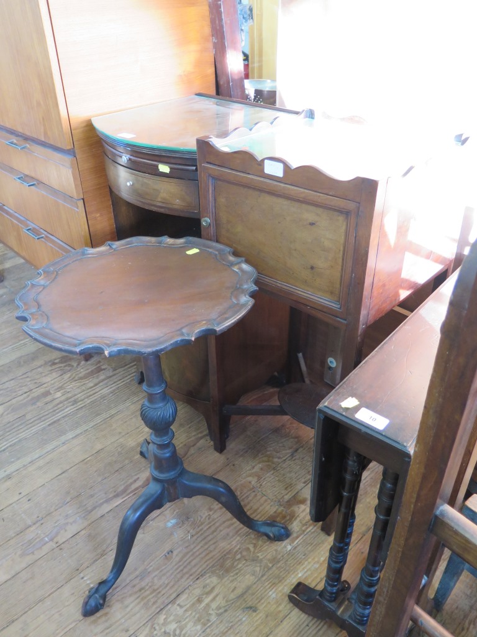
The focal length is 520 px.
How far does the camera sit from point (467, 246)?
57.4 inches

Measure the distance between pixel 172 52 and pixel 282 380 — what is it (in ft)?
4.25

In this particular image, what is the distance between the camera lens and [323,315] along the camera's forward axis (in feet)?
4.25

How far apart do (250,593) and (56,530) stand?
0.59 meters

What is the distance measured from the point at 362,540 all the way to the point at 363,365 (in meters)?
0.68

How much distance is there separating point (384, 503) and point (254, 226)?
2.38ft

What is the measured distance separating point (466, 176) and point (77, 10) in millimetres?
1276

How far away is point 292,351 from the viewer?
6.52ft

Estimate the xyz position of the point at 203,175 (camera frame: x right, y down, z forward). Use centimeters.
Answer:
(-9, -38, 138)

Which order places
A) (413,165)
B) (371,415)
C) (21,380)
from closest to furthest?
(371,415), (413,165), (21,380)

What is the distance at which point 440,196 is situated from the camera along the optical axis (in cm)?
129

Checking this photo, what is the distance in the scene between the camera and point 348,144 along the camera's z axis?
143cm

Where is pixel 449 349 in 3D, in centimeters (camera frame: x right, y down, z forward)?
(21, 3, 52)

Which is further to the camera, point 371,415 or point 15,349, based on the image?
point 15,349

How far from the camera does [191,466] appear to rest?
1.71 m

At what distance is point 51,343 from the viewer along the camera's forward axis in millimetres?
1006

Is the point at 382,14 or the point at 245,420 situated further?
the point at 245,420

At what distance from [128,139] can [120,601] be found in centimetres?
125

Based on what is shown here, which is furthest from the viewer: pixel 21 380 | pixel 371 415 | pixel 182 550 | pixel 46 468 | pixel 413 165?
pixel 21 380

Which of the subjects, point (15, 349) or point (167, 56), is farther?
point (15, 349)

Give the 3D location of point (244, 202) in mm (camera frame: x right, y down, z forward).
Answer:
(15, -295, 1328)

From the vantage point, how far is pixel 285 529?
1474 mm

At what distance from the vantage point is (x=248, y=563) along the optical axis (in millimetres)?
1417
